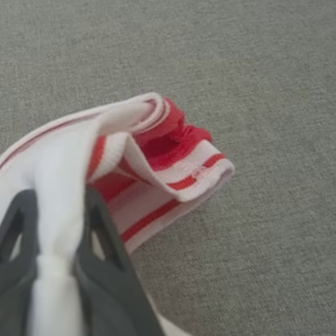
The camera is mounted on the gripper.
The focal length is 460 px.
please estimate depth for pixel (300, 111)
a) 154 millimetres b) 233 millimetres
b
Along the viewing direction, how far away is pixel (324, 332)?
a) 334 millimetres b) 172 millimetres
b
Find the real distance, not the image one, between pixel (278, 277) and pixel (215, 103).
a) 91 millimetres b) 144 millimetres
a
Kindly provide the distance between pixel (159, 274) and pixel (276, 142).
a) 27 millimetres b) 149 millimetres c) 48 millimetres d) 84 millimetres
d
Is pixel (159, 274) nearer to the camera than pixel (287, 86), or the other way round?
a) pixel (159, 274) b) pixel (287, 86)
a
